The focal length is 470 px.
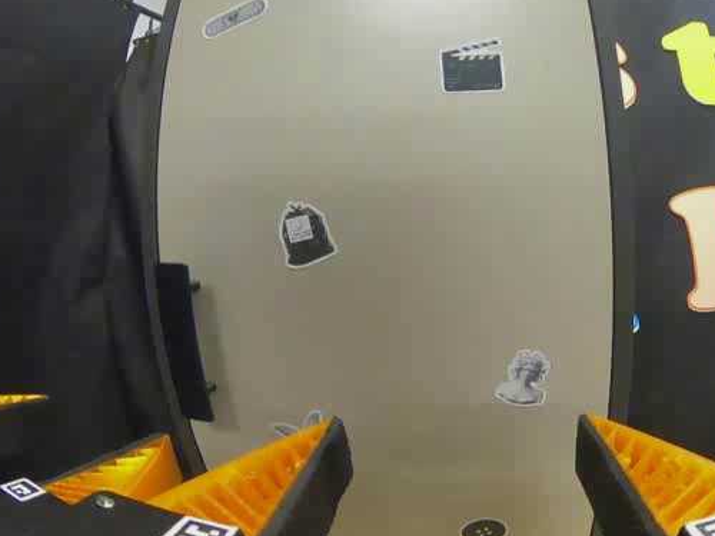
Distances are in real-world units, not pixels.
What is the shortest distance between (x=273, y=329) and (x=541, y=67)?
301 millimetres

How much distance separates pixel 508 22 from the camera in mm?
280

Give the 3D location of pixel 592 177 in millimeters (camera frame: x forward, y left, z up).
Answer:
(278, -161, 69)

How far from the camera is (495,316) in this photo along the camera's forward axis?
1.008ft

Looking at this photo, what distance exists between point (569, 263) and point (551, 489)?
21.9 centimetres

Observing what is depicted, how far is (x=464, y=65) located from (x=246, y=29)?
19.2 cm

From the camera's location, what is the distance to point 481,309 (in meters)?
0.309

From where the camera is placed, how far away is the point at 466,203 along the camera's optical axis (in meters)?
0.304

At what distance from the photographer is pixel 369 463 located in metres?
0.347

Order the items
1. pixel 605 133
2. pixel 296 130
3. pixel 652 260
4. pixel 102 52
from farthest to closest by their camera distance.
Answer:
pixel 102 52, pixel 652 260, pixel 296 130, pixel 605 133

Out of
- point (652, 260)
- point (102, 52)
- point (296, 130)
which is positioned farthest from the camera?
point (102, 52)

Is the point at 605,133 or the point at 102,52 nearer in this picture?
the point at 605,133

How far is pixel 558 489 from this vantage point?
314 millimetres

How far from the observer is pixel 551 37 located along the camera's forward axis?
0.273m

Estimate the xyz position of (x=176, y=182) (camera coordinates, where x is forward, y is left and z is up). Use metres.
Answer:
(0.361, 0.157, 0.076)

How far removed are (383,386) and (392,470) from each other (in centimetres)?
8.9

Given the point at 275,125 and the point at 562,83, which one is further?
the point at 275,125

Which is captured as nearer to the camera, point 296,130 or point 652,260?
point 296,130

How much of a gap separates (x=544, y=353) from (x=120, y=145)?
3.585ft

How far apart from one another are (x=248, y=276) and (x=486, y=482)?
26.6 cm

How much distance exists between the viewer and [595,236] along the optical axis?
0.282 meters

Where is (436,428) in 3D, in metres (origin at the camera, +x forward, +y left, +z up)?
(0.329, -0.055, -0.141)

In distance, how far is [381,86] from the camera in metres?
0.311
